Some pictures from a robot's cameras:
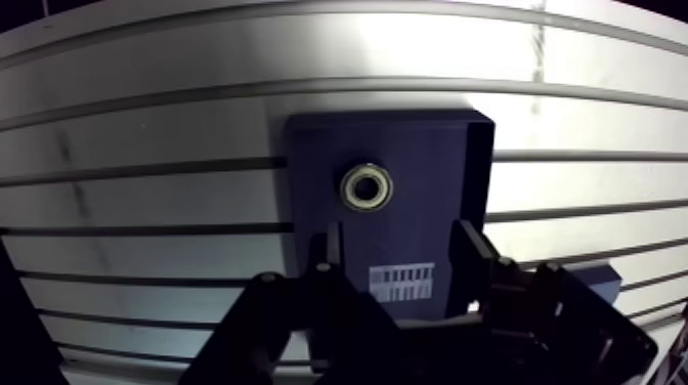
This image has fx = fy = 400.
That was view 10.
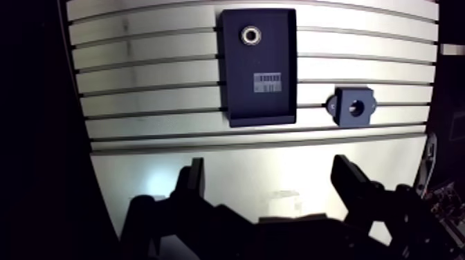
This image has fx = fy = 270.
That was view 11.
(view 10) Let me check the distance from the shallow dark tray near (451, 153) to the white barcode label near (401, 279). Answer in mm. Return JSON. {"value_mm": 104}
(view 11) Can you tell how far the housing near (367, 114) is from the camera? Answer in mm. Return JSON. {"value_mm": 482}
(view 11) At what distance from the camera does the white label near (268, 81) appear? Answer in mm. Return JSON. {"value_mm": 474}
